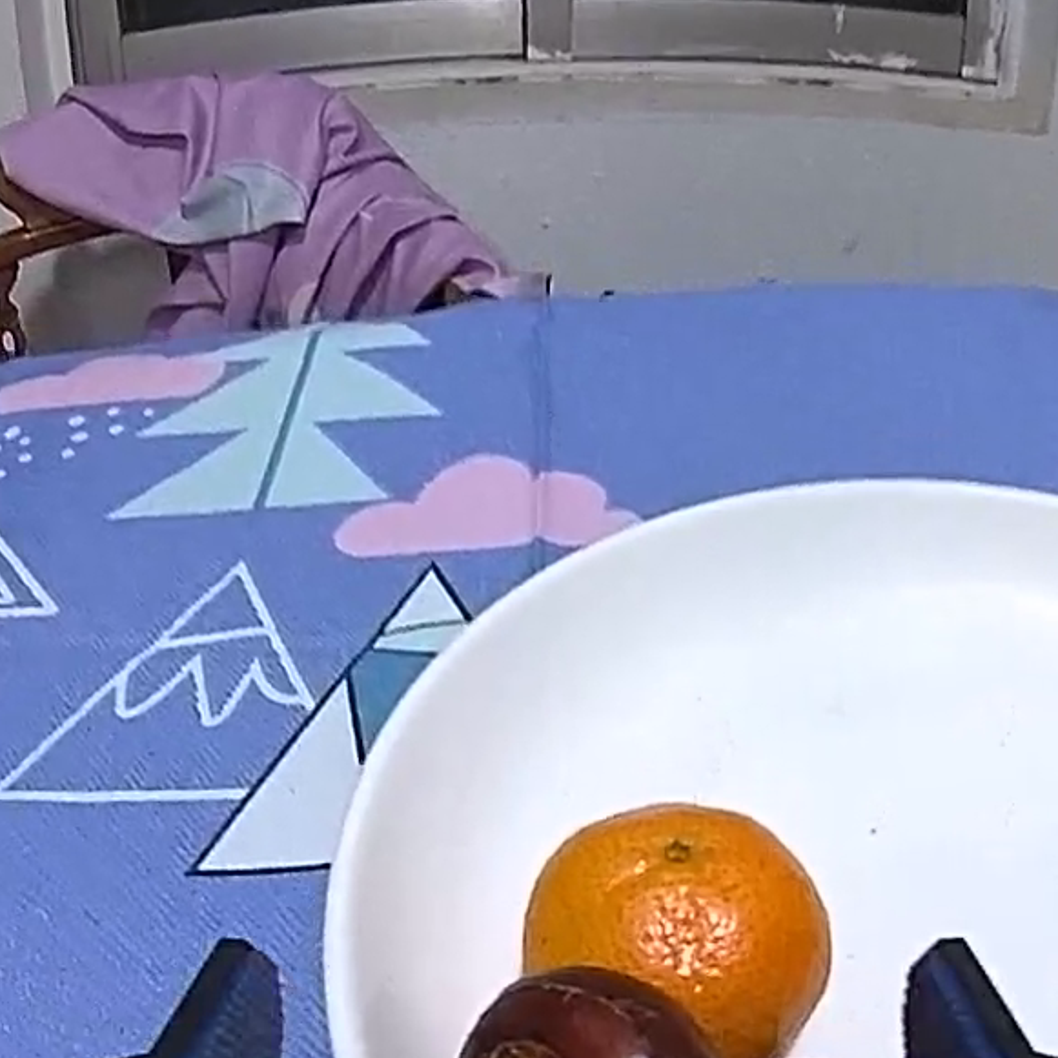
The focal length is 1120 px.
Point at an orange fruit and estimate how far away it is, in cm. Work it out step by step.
Pixel: (681, 896)
Opposite edges: (556, 853), (824, 988)
Size in the image = sqrt((824 - 556)**2 + (988 - 853)**2) = 300 px
True size ~ 4.5 cm
Distance = focal length * true size / size in the image = 1120 * 4.5 / 300 = 16.8 cm
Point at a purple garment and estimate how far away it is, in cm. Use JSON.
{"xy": [277, 197], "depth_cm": 83.3}
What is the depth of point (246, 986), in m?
0.109
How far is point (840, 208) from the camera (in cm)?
119.4
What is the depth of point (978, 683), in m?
0.254
